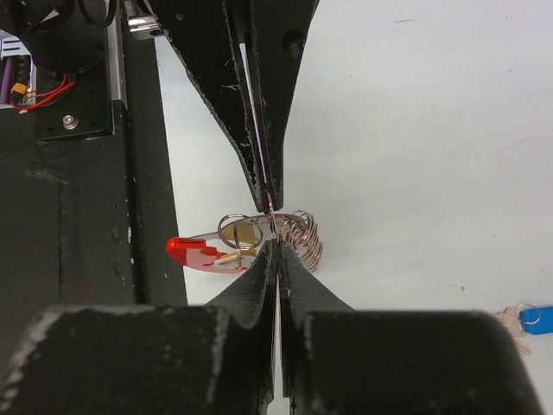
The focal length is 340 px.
Can you measure the surface at (x=348, y=60) to the surface at (x=384, y=71) (metres)?
Best guess: 0.04 m.
Determine whether the surface at (x=252, y=95) or the surface at (x=348, y=60) is closer to the camera.
It looks like the surface at (x=252, y=95) is nearer.
Can you estimate how far the surface at (x=453, y=119) is from the surface at (x=334, y=18) (metres)?
It's about 0.19 m.
Please tell me the depth of the surface at (x=453, y=119) as seen from the camera. In metres, please.
About 0.38 m.
distance camera the surface at (x=334, y=18)
In metres, please.
The surface at (x=334, y=18) sits about 0.42 m away.
What's the camera's distance to the surface at (x=127, y=70) (metres)?
Around 0.38 m.
